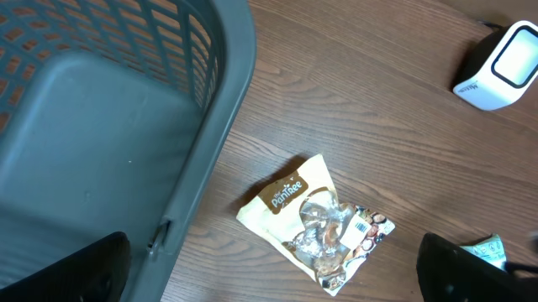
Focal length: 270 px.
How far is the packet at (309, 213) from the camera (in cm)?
44.5
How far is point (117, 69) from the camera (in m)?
0.39
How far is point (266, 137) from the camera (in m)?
0.44
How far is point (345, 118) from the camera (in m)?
0.47
